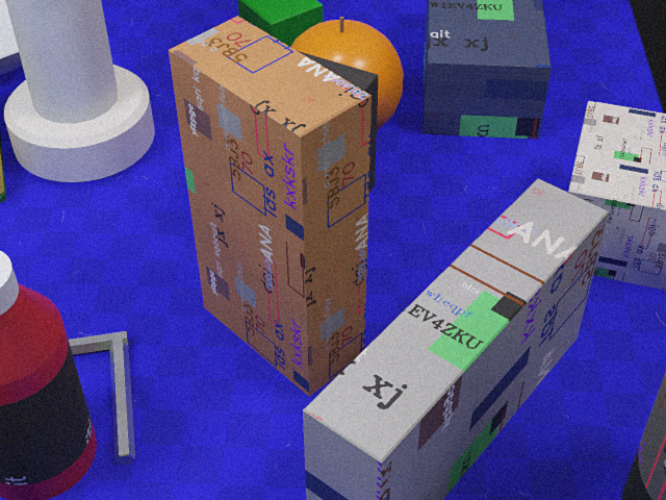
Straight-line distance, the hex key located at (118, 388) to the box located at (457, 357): 18.8cm.
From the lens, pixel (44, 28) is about 57.5cm away.
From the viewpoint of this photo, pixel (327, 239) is 45.0cm away.
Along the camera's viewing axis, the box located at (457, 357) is 41.4cm out.
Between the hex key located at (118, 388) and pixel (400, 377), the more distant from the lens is the hex key located at (118, 388).
